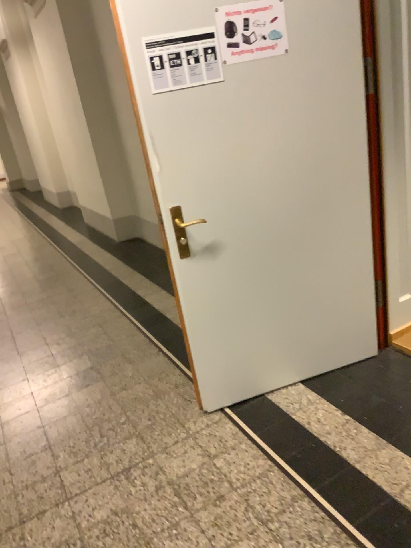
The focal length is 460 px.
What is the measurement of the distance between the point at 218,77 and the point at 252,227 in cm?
66

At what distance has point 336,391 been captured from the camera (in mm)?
2301

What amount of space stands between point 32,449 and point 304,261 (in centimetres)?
166

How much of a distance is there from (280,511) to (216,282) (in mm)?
973

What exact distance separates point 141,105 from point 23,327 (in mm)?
2597

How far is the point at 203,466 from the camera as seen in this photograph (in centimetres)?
200

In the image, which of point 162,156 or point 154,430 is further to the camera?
point 154,430

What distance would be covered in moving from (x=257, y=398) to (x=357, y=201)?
3.65ft

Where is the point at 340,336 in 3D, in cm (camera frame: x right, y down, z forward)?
(73, 36, 245)

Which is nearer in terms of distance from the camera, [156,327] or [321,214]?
[321,214]

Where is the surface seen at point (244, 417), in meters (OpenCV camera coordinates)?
(0.19, 0.73, 2.25)

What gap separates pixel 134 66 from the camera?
182 centimetres

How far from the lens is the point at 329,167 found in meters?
2.13

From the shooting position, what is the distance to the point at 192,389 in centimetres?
245

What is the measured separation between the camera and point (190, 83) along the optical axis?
184 centimetres

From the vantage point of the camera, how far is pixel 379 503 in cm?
168

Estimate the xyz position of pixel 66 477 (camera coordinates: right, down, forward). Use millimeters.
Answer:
(-629, 953, 2086)

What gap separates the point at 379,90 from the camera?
219 cm

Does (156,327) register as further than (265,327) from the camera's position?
Yes

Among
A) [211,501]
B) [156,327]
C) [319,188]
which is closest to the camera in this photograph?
[211,501]

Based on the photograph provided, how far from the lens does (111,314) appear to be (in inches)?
147

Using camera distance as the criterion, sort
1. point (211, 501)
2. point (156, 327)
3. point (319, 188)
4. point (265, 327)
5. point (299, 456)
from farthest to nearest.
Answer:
point (156, 327), point (265, 327), point (319, 188), point (299, 456), point (211, 501)

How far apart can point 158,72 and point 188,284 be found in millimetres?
901
